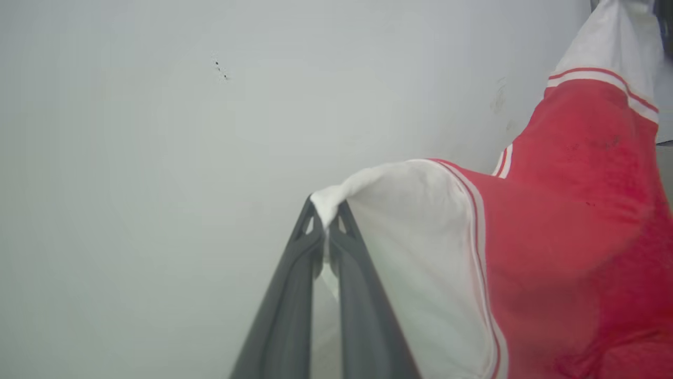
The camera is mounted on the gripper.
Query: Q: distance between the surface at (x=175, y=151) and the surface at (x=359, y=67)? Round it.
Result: 0.40 meters.
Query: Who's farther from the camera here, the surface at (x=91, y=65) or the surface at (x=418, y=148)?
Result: The surface at (x=418, y=148).
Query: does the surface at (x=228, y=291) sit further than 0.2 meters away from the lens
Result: Yes.
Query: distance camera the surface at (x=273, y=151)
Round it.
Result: 0.53 meters.
